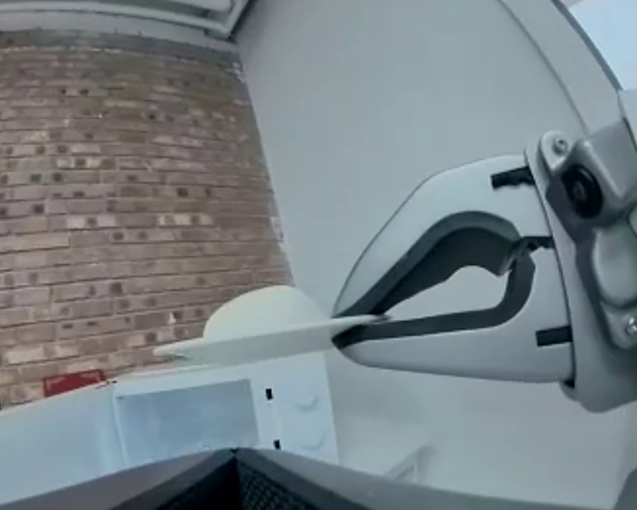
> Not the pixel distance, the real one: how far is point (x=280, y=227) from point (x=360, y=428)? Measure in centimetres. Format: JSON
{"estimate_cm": 85.9}
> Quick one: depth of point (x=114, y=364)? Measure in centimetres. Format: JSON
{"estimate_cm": 67.9}
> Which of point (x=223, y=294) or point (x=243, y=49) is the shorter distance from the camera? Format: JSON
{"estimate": "point (x=223, y=294)"}
